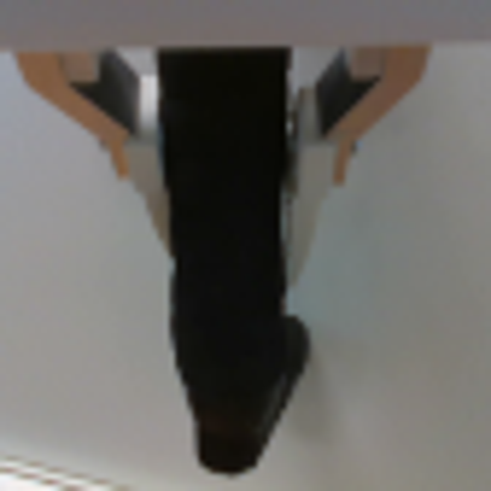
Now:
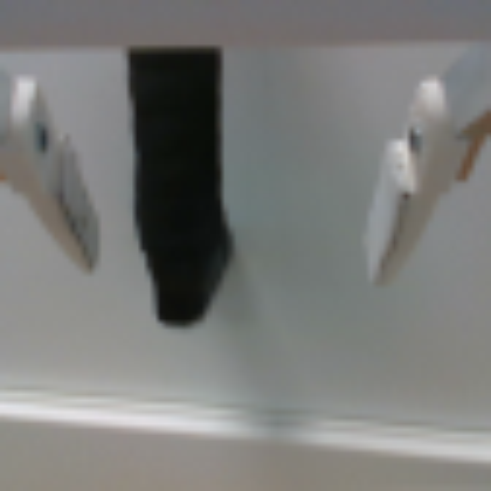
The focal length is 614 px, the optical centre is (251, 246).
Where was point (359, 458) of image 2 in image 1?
out of view
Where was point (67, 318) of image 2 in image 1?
[62, 383]
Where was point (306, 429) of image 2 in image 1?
out of view
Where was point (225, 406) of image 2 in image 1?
out of view
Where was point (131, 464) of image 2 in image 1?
out of view
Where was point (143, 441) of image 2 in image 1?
out of view
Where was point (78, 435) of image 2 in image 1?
out of view
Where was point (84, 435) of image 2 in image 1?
out of view
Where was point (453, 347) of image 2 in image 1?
out of view
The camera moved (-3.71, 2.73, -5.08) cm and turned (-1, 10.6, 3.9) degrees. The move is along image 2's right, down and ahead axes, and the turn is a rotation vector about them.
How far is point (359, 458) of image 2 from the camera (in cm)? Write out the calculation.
Same point in image 1: out of view, so can't triangulate
Depth by eye ~ 29.8 cm
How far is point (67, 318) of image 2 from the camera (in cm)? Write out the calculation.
Same point in image 1: (62, 383)
Lens distortion: small
Corrected for the turn = (62, 383) rotated by (1, -10.6, -3.9) degrees = (-60, 399)
Parallax in x = -60 - 67 = -127 px
Pixels from centre = -60 - 251 = -311 px
Depth = (focal length * move right - pixels from centre * move ahead) / parallax = (614 * (-3.71) - (-311) * (-5.08)) / (-127) = (-2277.94 - 1579.88) / (-127) = -3857.82 / (-127) = 30.4 cm
